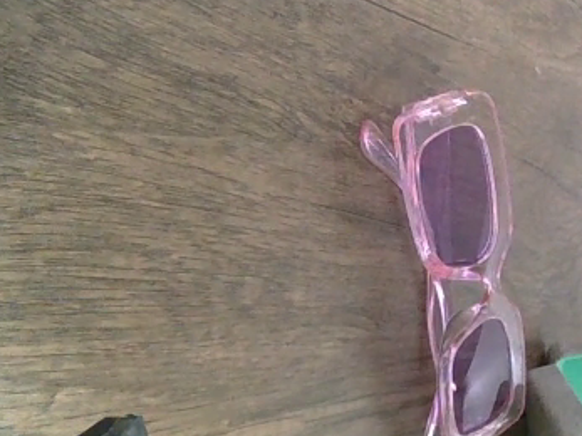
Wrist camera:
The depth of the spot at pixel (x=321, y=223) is 0.215 meters.
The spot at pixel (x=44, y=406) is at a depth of 0.159 meters.
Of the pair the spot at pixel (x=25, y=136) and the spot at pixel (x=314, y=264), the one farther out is the spot at pixel (x=314, y=264).
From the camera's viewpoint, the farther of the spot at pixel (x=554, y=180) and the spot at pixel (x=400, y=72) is the spot at pixel (x=554, y=180).
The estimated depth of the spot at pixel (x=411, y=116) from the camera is 0.213 meters.
